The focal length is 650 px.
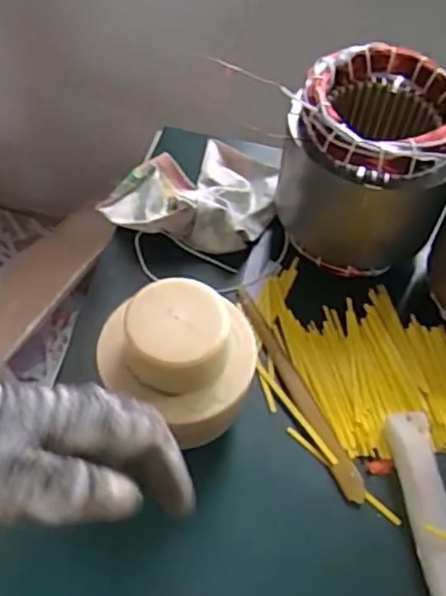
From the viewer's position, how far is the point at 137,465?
307mm

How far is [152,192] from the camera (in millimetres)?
655

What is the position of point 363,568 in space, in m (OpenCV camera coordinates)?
(0.104, 0.199, 0.483)

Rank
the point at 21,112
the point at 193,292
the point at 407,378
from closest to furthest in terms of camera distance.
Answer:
1. the point at 193,292
2. the point at 407,378
3. the point at 21,112

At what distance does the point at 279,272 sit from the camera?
2.066 feet

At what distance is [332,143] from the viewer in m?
0.52

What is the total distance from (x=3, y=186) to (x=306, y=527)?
1302mm

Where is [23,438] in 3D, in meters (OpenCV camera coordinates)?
(-0.084, 0.059, 0.275)

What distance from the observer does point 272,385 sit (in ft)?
1.81

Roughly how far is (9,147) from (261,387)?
1.21 metres

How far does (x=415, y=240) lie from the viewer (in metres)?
0.60

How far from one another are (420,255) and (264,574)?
1.025 feet

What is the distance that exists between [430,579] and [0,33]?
1.34m

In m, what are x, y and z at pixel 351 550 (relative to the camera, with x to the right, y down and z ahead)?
(0.096, 0.189, 0.490)

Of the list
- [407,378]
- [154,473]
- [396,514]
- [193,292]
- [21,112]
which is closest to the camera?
[154,473]

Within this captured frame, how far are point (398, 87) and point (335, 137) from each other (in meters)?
0.13

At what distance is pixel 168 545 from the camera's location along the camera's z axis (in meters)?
0.51

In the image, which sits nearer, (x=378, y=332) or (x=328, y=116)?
(x=328, y=116)

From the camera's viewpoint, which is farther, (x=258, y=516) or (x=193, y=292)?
(x=258, y=516)

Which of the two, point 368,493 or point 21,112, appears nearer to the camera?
point 368,493

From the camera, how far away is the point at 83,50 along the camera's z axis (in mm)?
1381

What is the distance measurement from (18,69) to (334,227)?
106.9cm

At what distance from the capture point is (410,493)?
487mm
